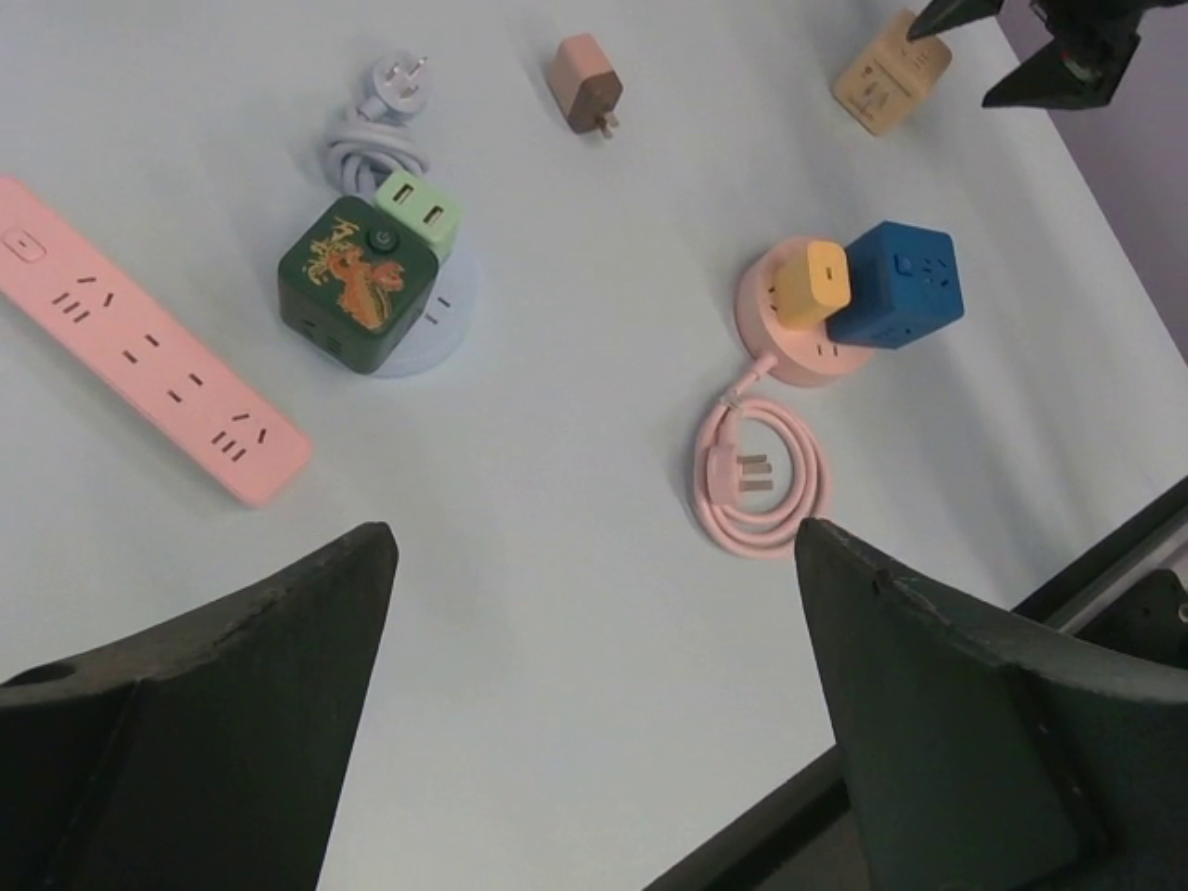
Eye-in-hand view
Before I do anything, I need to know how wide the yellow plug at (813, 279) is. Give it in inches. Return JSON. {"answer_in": 1.8}
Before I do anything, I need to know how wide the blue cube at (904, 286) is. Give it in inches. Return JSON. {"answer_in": 2.7}
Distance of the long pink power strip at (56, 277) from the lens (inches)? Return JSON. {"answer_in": 13.6}
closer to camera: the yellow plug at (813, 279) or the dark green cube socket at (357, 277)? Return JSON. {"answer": "dark green cube socket"}
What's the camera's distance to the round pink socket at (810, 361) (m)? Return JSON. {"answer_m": 0.481}
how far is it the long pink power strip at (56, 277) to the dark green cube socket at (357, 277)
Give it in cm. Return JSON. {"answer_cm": 15.1}
